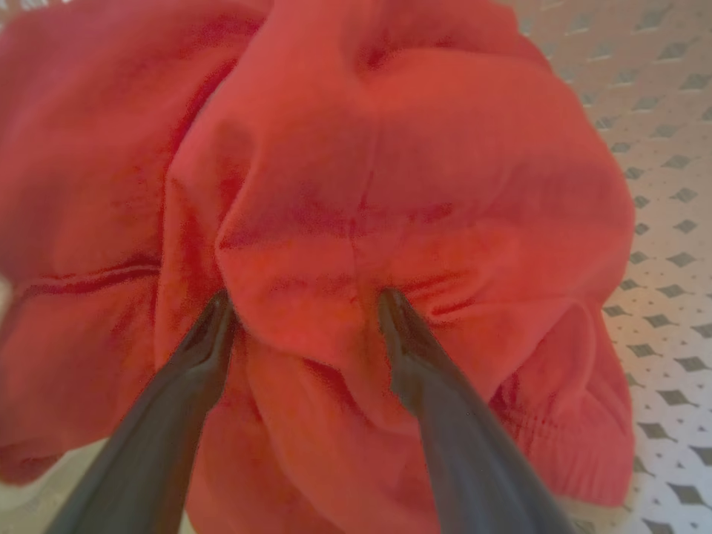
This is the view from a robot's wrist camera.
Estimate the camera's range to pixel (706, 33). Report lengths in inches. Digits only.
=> 9.0
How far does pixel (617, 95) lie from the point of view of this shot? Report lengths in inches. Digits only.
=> 8.4
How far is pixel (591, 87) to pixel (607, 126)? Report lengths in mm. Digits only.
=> 23
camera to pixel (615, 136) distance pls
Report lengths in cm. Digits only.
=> 21.2
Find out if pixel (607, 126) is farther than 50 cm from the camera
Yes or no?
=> No.
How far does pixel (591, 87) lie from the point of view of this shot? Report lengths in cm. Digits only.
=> 20.9
